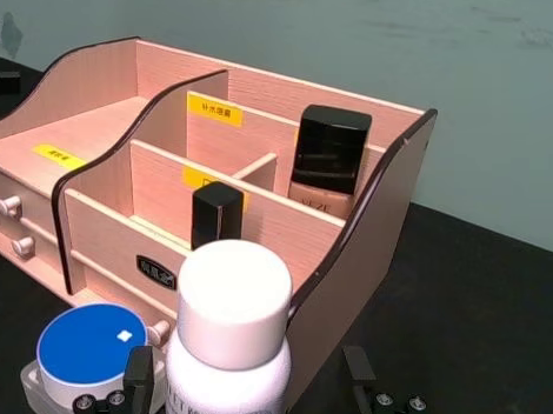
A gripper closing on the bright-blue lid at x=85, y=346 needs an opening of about 52 millimeters.
